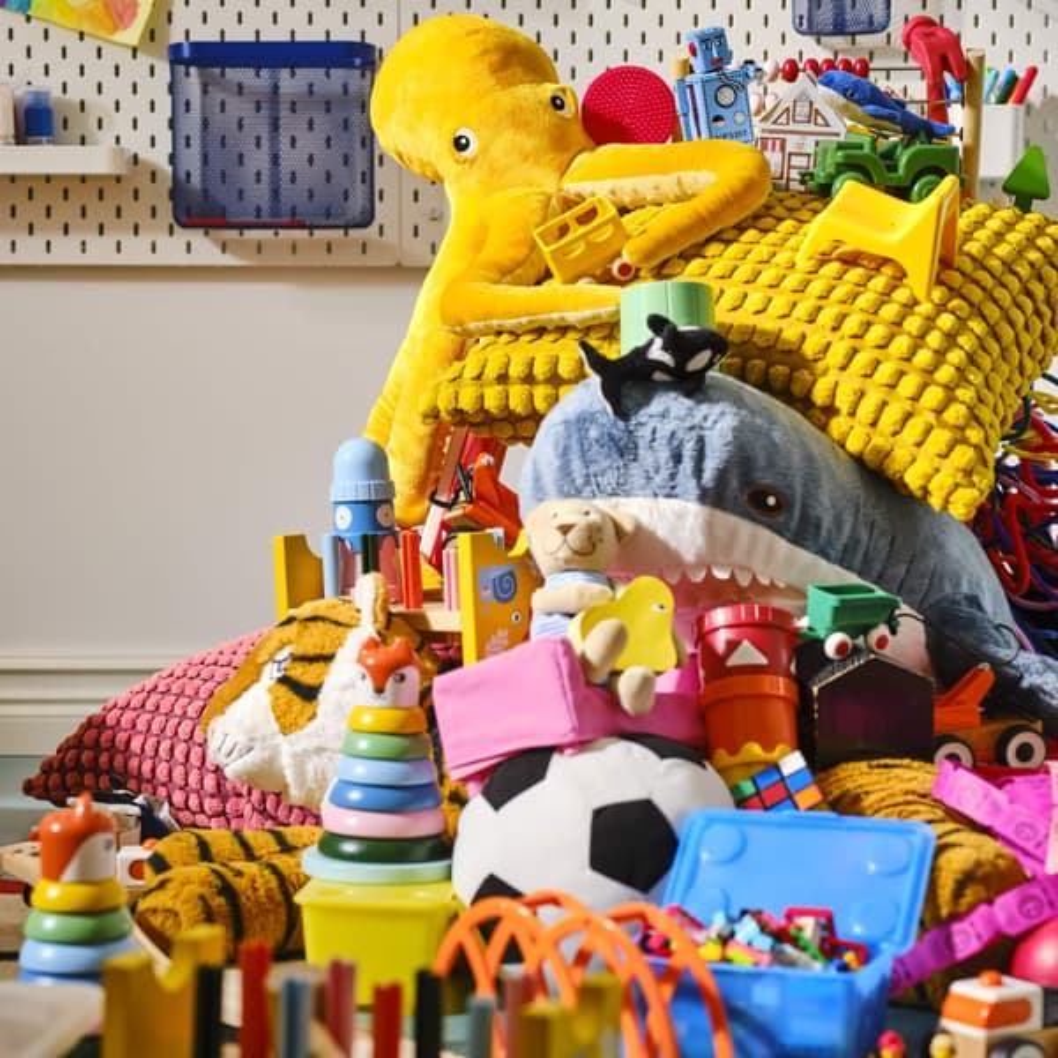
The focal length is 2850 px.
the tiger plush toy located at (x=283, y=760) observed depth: 2.18 m
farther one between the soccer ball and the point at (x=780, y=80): The point at (x=780, y=80)
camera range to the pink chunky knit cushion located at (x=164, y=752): 2.46 m
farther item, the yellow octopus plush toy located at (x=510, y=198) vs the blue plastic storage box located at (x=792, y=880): The yellow octopus plush toy
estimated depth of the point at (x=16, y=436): 3.36 m
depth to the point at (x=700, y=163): 2.41 m
